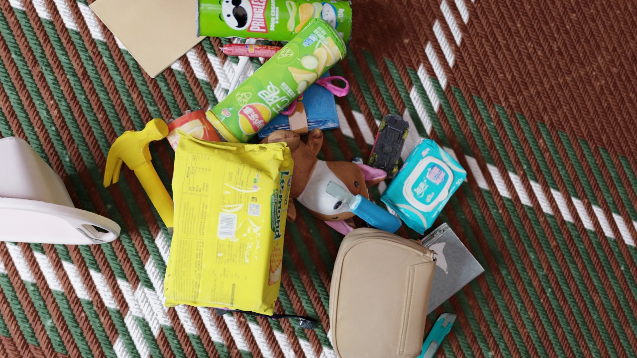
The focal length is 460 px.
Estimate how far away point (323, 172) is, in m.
0.61
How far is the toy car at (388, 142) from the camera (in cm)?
74.2
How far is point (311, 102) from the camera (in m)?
0.70
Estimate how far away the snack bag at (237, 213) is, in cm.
60.8
